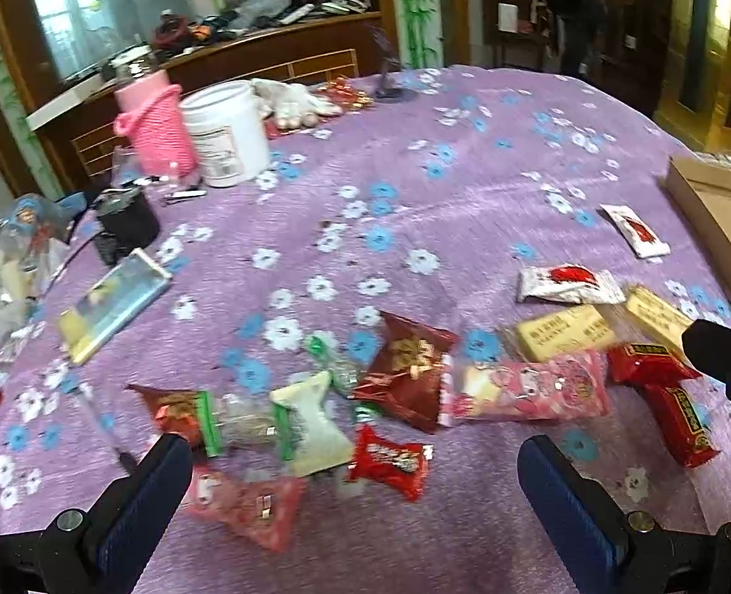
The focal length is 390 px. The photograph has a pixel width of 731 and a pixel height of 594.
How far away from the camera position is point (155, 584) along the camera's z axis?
0.473 feet

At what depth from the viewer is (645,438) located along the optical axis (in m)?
0.175

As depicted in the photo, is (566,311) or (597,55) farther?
(597,55)

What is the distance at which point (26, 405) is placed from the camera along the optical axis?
0.223 meters

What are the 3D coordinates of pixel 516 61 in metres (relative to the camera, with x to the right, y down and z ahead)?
(1.358, -2.133, 2.879)

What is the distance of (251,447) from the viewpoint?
203 millimetres

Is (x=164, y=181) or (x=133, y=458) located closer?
(x=133, y=458)

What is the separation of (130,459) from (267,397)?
3.92 inches

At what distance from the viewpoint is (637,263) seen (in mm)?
272

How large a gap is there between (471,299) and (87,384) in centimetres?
29.1

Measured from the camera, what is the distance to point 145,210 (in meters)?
0.346

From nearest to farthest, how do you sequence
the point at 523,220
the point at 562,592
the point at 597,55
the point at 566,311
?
the point at 562,592 < the point at 566,311 < the point at 523,220 < the point at 597,55

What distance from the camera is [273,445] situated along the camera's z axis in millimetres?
204

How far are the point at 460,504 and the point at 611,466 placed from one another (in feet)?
0.291

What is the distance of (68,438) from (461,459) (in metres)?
0.264

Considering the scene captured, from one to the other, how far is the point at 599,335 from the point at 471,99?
1.333 ft

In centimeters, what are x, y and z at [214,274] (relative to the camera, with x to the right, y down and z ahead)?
(-12.3, -1.9, 30.3)

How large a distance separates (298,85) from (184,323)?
1.430 feet

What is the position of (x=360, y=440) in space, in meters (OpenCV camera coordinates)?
(-0.003, 0.072, 0.187)

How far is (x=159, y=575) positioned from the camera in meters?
0.148

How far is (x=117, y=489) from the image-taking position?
0.238ft

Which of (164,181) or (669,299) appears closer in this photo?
(669,299)

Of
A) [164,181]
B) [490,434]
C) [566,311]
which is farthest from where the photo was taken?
[164,181]
